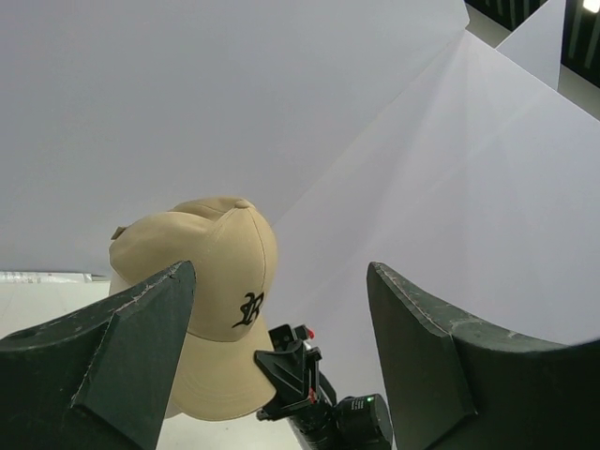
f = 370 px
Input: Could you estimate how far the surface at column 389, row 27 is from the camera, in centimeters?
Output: 75.6 cm
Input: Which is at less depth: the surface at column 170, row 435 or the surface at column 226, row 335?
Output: The surface at column 226, row 335
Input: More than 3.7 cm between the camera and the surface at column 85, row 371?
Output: Yes
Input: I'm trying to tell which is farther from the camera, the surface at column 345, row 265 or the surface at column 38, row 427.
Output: The surface at column 345, row 265
